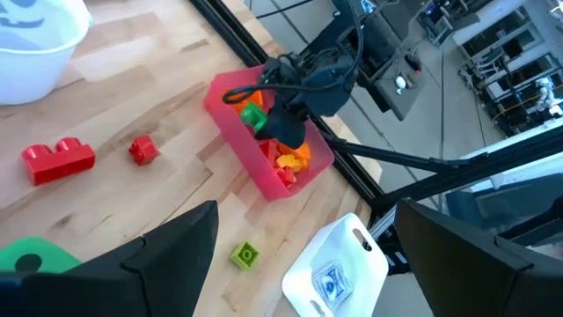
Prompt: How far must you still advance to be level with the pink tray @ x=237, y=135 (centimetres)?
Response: 40 centimetres

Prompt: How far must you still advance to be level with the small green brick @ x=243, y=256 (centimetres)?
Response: 26 centimetres

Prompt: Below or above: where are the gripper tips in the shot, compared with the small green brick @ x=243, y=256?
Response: above

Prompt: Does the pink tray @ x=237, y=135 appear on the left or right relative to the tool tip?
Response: left

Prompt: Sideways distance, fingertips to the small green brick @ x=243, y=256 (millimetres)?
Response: left 73 millimetres

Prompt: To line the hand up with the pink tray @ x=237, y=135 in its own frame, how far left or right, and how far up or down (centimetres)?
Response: left 9 centimetres, down 7 centimetres

